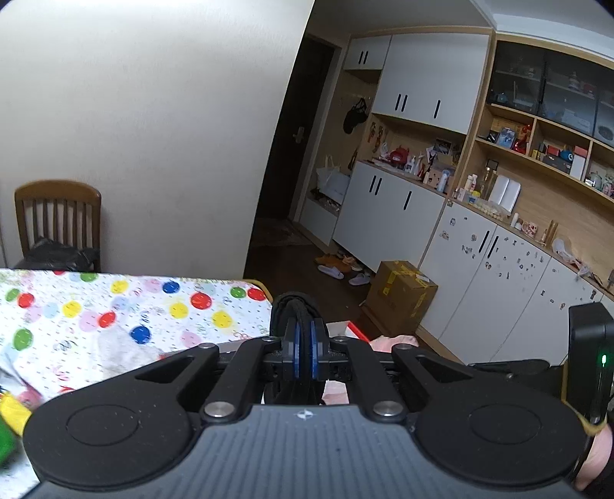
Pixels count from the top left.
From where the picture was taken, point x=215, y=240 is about 1.32 m away.
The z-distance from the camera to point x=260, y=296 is 0.61 m.
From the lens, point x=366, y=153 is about 2.47 m away.
